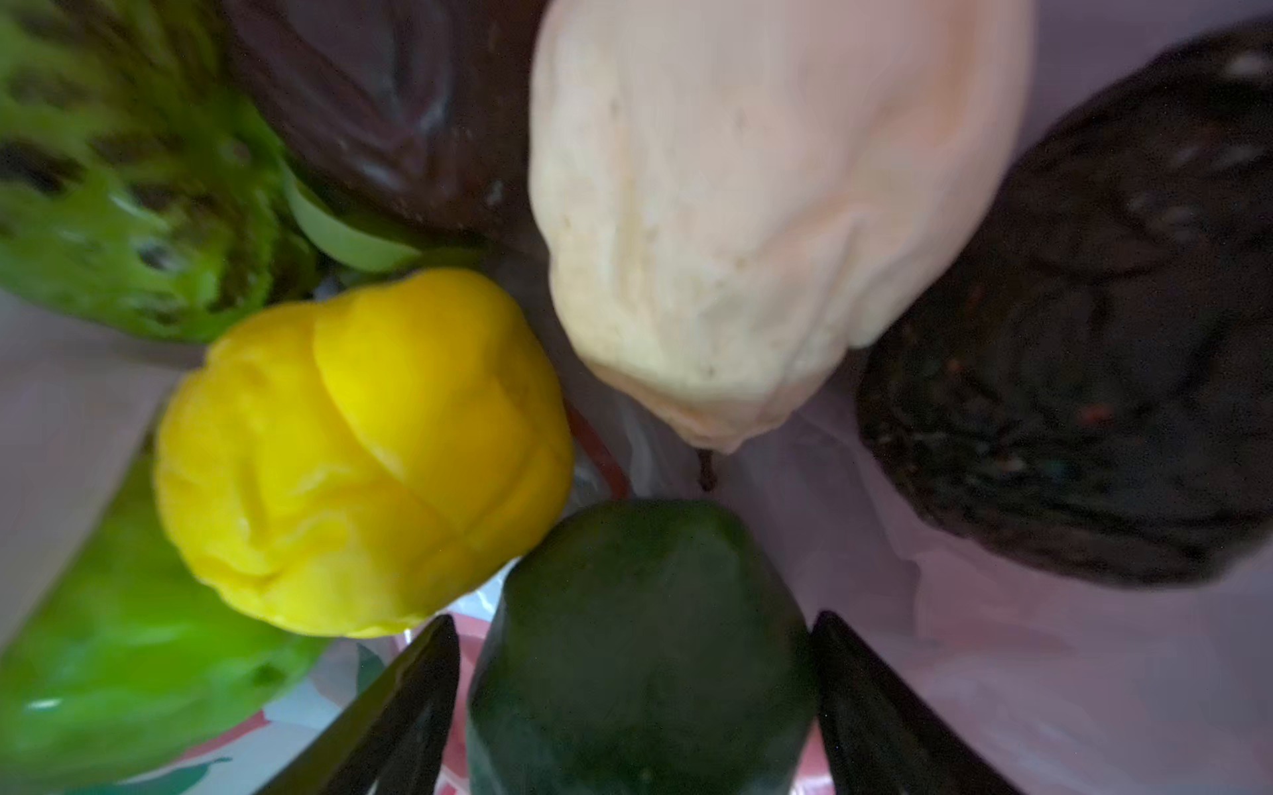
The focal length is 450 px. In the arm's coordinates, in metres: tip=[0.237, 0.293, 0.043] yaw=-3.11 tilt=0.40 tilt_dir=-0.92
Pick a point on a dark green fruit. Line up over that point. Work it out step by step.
Dark green fruit: pixel (643, 680)
Going straight down, the gripper lands at: (624, 640)
Offset right in the image ~ 0.008 m
Offset up in the image ~ 0.010 m (measured in the arm's xy plane; from this camera angle, the point appears below the landing spot)
Image right, in the arm's axes = (cos(yaw), sin(yaw)) = (cos(-3.11), sin(-3.11)) = (-1.000, -0.032)
Image up, in the arm's axes = (-sin(yaw), cos(yaw)) = (0.032, -1.000)
Move = offset right * image right + offset up * image up = 0.008 * (-1.000, -0.032) + 0.010 * (0.032, -1.000) = (-0.008, -0.010) m
Goal = tip + move = (0.237, 0.293) + (-0.008, -0.010) = (0.229, 0.283) m
Distance to move = sqrt((-0.008)**2 + (-0.010)**2) = 0.013 m
Lined up already (within 0.02 m)? 0.013 < 0.02, so yes
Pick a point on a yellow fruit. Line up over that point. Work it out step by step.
Yellow fruit: pixel (364, 459)
Going straight down, the gripper lands at: (624, 640)
Offset right in the image ~ -0.034 m
Offset up in the image ~ 0.043 m
Image right, in the arm's axes = (cos(yaw), sin(yaw)) = (cos(-3.11), sin(-3.11)) = (-1.000, -0.032)
Image up, in the arm's axes = (-sin(yaw), cos(yaw)) = (0.032, -1.000)
Move = offset right * image right + offset up * image up = -0.034 * (-1.000, -0.032) + 0.043 * (0.032, -1.000) = (0.035, -0.042) m
Goal = tip + move = (0.237, 0.293) + (0.035, -0.042) = (0.272, 0.251) m
Distance to move = sqrt(0.035**2 + (-0.042)**2) = 0.055 m
Lined up already (within 0.02 m)? 0.055 >= 0.02, so no
